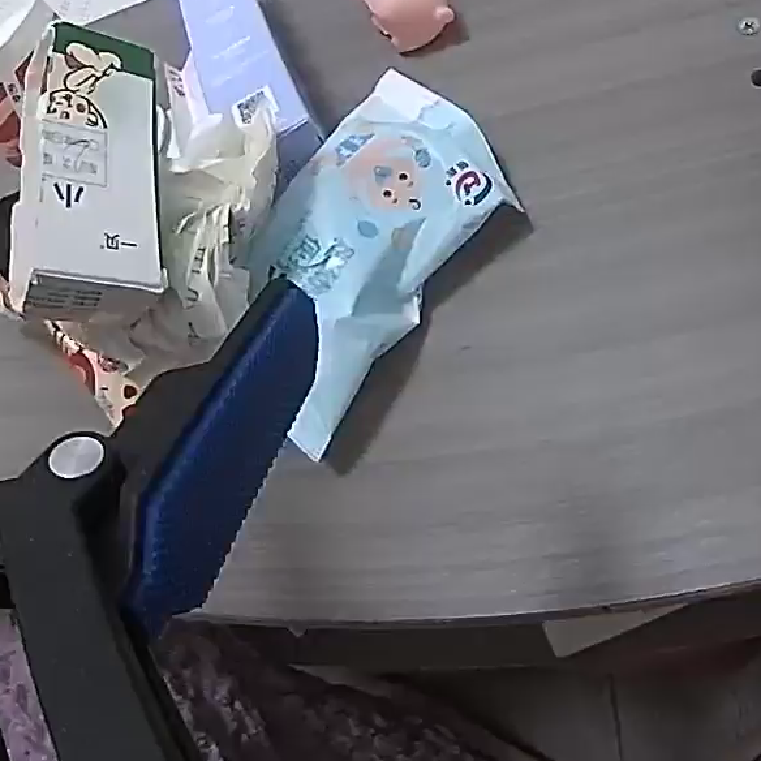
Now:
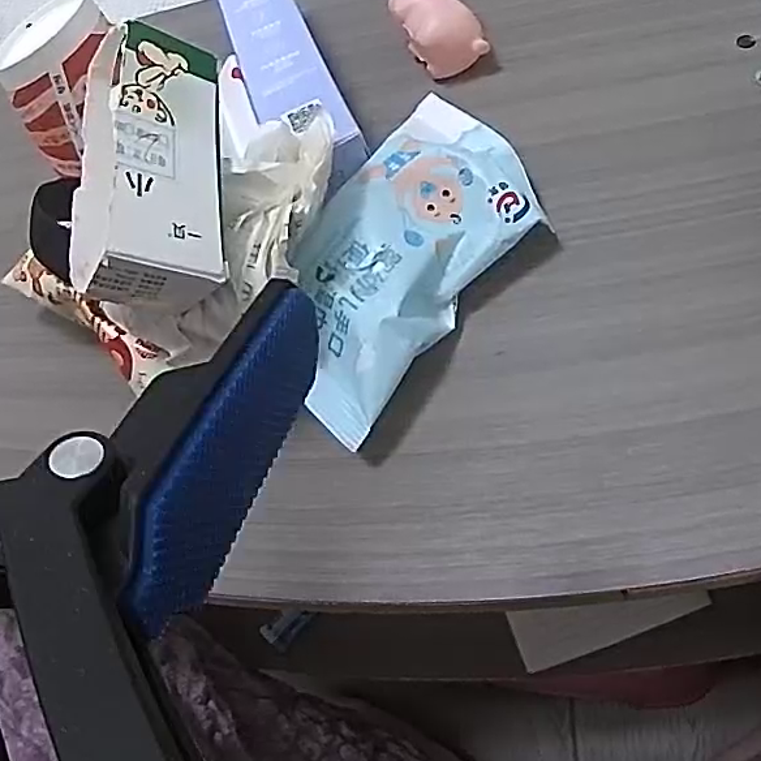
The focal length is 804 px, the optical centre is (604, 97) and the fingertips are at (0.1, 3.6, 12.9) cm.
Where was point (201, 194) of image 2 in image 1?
[136, 199]
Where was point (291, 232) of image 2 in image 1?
[233, 233]
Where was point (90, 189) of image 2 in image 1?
[24, 204]
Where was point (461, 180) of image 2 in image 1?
[418, 162]
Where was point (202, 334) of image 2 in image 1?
[154, 345]
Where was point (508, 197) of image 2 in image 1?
[468, 177]
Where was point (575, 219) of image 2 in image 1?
[548, 195]
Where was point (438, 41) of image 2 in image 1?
[399, 12]
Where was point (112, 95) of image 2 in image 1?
[40, 103]
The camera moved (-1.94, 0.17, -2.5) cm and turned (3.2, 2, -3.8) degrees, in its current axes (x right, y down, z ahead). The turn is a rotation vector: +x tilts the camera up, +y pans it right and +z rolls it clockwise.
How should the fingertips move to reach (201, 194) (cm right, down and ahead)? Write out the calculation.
In image 1: (136, 199)
Lens distortion: too large to triangulate
Depth ≈ 20.3 cm
Right of the camera ≈ -11.2 cm
Down from the camera ≈ 2.7 cm
Offset = (right, down, depth) − fingertips = (-11.2, 2.7, 20.3) − (0.1, 3.6, 12.9) = (-11.3, -0.9, 7.4) cm
Between the fingers? no
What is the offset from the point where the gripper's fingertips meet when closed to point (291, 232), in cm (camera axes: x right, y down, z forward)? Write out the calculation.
In image 1: (233, 233)
Lens distortion: too large to triangulate
Depth ≈ 22.1 cm
Right of the camera ≈ -9.2 cm
Down from the camera ≈ 4.0 cm
Offset = (right, down, depth) − fingertips = (-9.2, 4.0, 22.1) − (0.1, 3.6, 12.9) = (-9.3, 0.4, 9.2) cm
Between the fingers? no
